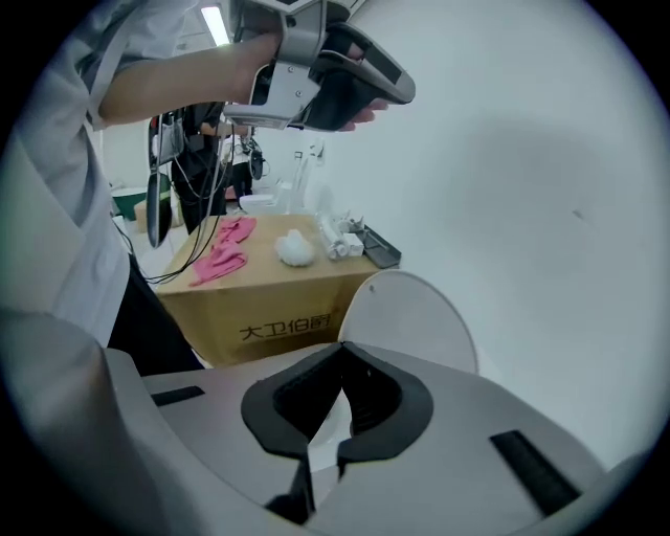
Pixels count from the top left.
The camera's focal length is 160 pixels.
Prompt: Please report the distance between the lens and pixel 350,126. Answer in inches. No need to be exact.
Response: around 6 in

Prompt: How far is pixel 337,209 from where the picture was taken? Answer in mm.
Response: around 1059 mm

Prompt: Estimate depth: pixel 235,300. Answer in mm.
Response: around 387 mm

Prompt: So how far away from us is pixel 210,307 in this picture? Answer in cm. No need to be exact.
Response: around 37 cm

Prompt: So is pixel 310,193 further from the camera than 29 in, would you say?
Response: yep

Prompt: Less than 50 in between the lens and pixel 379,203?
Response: yep

